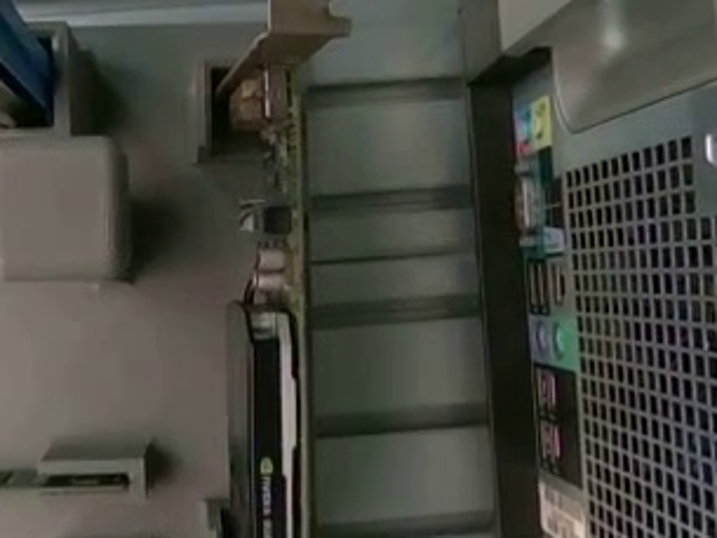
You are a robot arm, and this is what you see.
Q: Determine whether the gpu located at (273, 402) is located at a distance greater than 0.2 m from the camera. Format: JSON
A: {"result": true}
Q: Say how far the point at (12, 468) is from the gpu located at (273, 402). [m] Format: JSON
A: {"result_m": 0.122}
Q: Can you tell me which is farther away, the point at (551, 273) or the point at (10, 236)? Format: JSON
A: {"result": "point at (551, 273)"}
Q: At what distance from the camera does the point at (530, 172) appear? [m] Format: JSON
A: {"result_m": 0.318}
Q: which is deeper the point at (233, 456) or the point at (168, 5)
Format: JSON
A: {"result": "point at (168, 5)"}
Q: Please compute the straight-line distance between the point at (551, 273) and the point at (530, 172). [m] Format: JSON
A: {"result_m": 0.035}
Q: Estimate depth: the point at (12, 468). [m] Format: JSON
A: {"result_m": 0.315}
